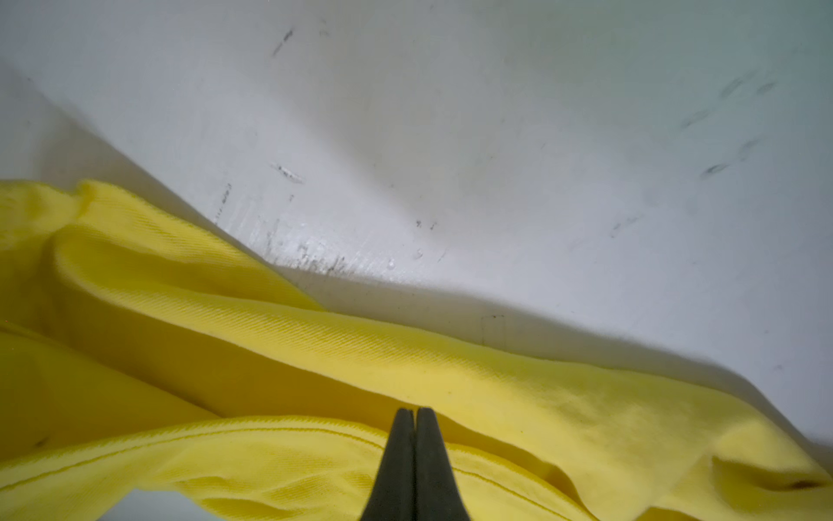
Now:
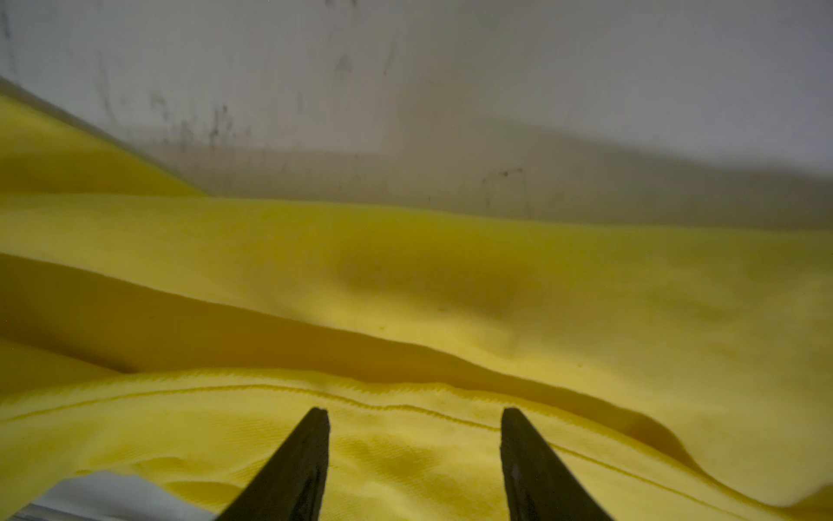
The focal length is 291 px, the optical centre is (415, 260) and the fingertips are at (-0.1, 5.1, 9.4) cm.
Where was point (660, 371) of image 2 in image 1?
[567, 441]
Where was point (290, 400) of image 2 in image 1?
[334, 441]
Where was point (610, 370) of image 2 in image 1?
[540, 437]
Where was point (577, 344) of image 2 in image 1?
[522, 419]
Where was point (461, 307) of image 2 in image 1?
[460, 390]
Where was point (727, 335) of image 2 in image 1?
[593, 432]
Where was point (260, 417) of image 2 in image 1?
[302, 451]
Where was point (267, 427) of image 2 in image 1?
[306, 458]
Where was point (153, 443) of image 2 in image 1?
[209, 465]
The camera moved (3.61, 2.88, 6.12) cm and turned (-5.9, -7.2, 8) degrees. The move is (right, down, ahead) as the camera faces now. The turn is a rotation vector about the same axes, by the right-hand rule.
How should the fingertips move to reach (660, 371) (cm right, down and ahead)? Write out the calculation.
In image 1: (567, 441)
Lens distortion: small
With the camera's turn undone = (567, 441) rotated by (5.9, 7.2, -8) degrees = (630, 389)
Shift in x = 630 − 660 = -30 px
Pixels from centre = 630 − 415 = 215 px
Depth = (focal length × move right − pixels from centre × move ahead) / shift = (291 × 3.61 − 215 × 6.12) / (-30) = (1050.51 − 1315.8) / (-30) = -265.29 / (-30) = 8.8 cm
Right of the camera ≈ 7.4 cm
Down from the camera ≈ 3.1 cm
Offset = (right, down, depth) − fingertips = (7.4, 3.1, 8.8) − (-0.1, 5.1, 9.4) = (7.5, -2.0, -0.6) cm
Is that point where the fingertips would close? no
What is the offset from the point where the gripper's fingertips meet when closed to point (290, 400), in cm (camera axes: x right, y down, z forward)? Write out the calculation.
In image 1: (334, 441)
Lens distortion: small
With the camera's turn undone = (334, 441) rotated by (5.9, 7.2, -8) degrees = (397, 405)
Shift in x = 397 − 290 = 107 px
Pixels from centre = 397 − 415 = -18 px
Depth = (focal length × move right − pixels from centre × move ahead) / shift = (291 × 3.61 − (-18) × 6.12) / 107 = (1050.51 − (-110.16)) / 107 = 1160.67 / 107 = 10.8 cm
Right of the camera ≈ -4.7 cm
Down from the camera ≈ 4.9 cm
Offset = (right, down, depth) − fingertips = (-4.7, 4.9, 10.8) − (-0.1, 5.1, 9.4) = (-4.6, -0.2, 1.4) cm
Is that point where the fingertips would close? maybe
